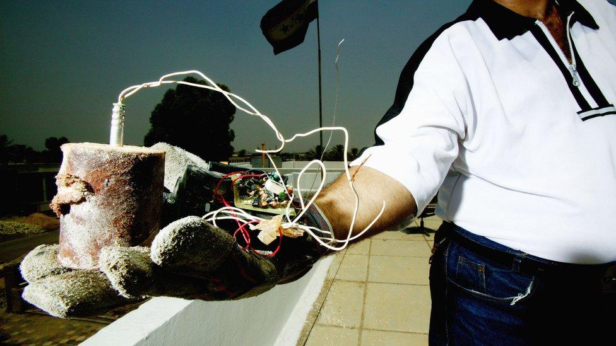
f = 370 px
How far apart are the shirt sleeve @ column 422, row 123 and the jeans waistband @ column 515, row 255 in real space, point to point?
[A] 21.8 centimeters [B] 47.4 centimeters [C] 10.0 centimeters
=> [A]
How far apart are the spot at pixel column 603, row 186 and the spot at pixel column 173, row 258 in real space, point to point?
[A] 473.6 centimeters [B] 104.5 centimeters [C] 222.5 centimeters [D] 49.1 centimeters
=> [D]
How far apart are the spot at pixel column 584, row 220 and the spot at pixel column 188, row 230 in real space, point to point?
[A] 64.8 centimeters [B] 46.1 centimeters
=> [B]
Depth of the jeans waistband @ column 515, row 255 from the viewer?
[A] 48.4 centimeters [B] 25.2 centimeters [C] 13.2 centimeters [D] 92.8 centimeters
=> [A]
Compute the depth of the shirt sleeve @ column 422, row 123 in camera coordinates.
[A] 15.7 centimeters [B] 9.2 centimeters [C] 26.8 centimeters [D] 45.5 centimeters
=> [D]
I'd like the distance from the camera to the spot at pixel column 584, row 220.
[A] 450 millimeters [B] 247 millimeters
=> [A]
